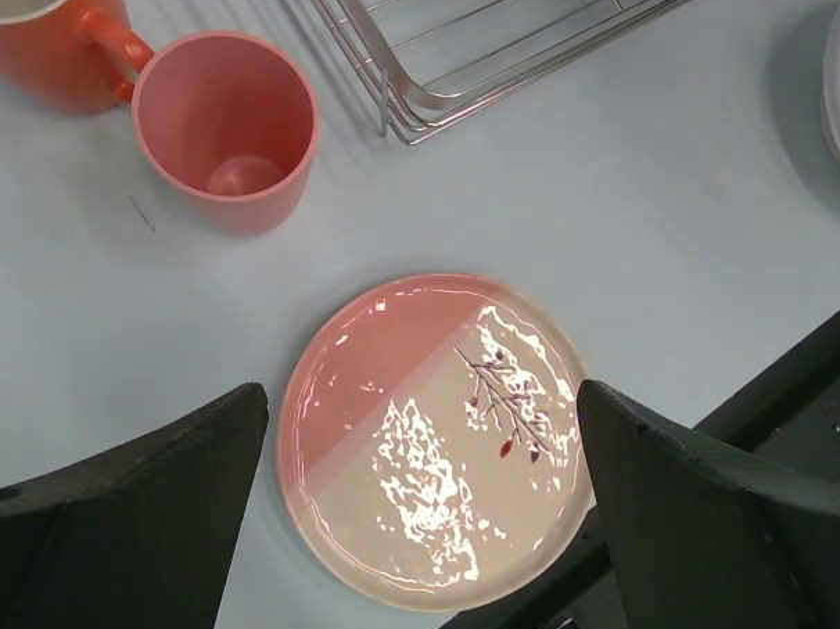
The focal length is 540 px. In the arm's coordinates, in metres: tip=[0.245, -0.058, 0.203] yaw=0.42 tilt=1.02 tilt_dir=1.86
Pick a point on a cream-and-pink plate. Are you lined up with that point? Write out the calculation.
Cream-and-pink plate: at (435, 480)
Where the gripper would land, going straight down: (361, 398)
Gap right in the picture ≈ 0.047 m
Gap up in the picture ≈ -0.050 m
Picture right, in the arm's axes = (cos(yaw), sin(yaw)) = (cos(0.42), sin(0.42)) = (0.913, 0.408)
Picture up, in the arm's axes = (-sin(yaw), cos(yaw)) = (-0.408, 0.913)
Move = gap right × picture right + gap up × picture up = 0.047 × (0.913, 0.408) + (-0.050) × (-0.408, 0.913) = (0.063, -0.026) m
Target = tip + move = (0.245, -0.058) + (0.063, -0.026) = (0.308, -0.084) m
Length of the move = √(0.063² + (-0.026)²) = 0.068 m
Lined up (within 0.02 m)? 0.068 ≥ 0.02, so no
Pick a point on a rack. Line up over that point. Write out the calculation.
Rack: at (435, 58)
Where the gripper would land, going straight down: (361, 398)
Gap right in the picture ≈ 0.049 m
Gap up in the picture ≈ 0.230 m
Picture right, in the arm's axes = (cos(yaw), sin(yaw)) = (cos(0.42), sin(0.42)) = (0.913, 0.408)
Picture up, in the arm's axes = (-sin(yaw), cos(yaw)) = (-0.408, 0.913)
Move = gap right × picture right + gap up × picture up = 0.049 × (0.913, 0.408) + 0.230 × (-0.408, 0.913) = (-0.049, 0.230) m
Target = tip + move = (0.245, -0.058) + (-0.049, 0.230) = (0.196, 0.172) m
Length of the move = √((-0.049)² + 0.230²) = 0.235 m
Lined up before the move (within 0.02 m)? 0.235 ≥ 0.02, so no
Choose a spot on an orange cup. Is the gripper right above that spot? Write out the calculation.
Orange cup: at (65, 47)
Where the gripper would land, going straight down: (361, 398)
Gap right in the picture ≈ -0.143 m
Gap up in the picture ≈ 0.159 m
Picture right, in the arm's axes = (cos(yaw), sin(yaw)) = (cos(0.42), sin(0.42)) = (0.913, 0.408)
Picture up, in the arm's axes = (-sin(yaw), cos(yaw)) = (-0.408, 0.913)
Move = gap right × picture right + gap up × picture up = -0.143 × (0.913, 0.408) + 0.159 × (-0.408, 0.913) = (-0.195, 0.087) m
Target = tip + move = (0.245, -0.058) + (-0.195, 0.087) = (0.050, 0.029) m
Length of the move = √((-0.195)² + 0.087²) = 0.214 m
Lined up (within 0.02 m)? 0.214 ≥ 0.02, so no
